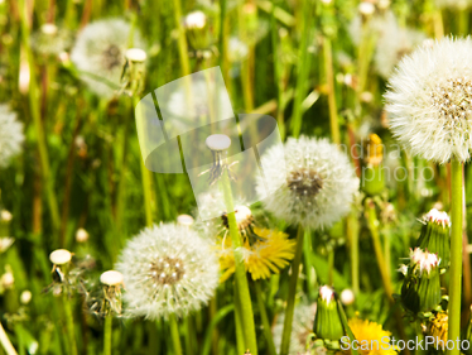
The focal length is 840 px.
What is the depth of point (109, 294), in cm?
31.6
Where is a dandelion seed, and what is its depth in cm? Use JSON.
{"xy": [453, 100], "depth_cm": 29.1}
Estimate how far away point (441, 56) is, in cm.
29.9
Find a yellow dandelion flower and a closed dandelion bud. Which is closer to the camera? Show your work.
Yellow dandelion flower: at (260, 254), depth ≈ 35.2 cm
Closed dandelion bud: at (422, 282), depth ≈ 30.0 cm
Compare the depths: 30.0 < 35.2
Answer: closed dandelion bud
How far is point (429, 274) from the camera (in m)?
0.299
